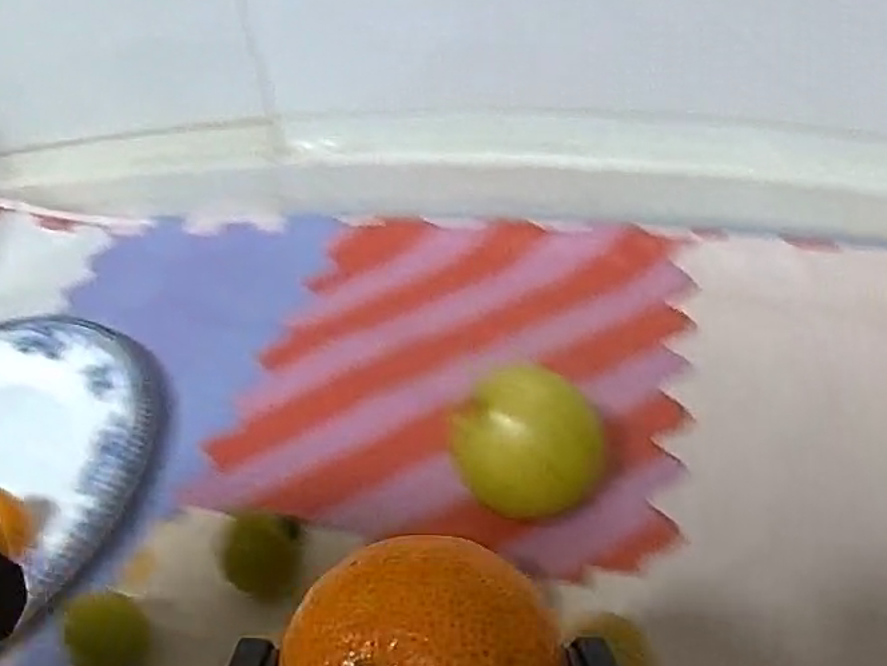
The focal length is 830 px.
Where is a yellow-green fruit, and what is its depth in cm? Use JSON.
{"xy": [263, 546], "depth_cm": 25.4}
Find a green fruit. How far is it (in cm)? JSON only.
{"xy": [530, 450], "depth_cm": 24.6}
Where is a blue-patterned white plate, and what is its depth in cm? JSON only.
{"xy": [48, 407], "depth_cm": 35.4}
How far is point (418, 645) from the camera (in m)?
0.102
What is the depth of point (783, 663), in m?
0.219
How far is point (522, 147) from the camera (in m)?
0.373
